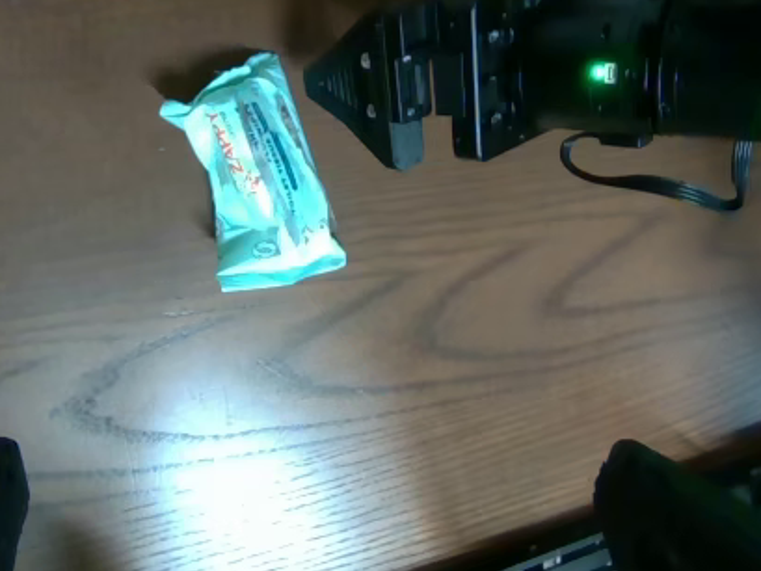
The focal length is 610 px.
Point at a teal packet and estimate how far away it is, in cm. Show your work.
Pixel: (239, 121)
Edges: (218, 79), (286, 283)
Span in the image = √((286 − 218)² + (283 − 79)²) = 215 px
Physical span ≈ 11.2 cm
Distance from the camera = focal length × physical span ÷ span in the image = 610 × 11.2 ÷ 215 = 31.8 cm
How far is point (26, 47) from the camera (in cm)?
30.9
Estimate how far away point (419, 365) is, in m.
0.388
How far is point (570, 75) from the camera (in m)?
0.228
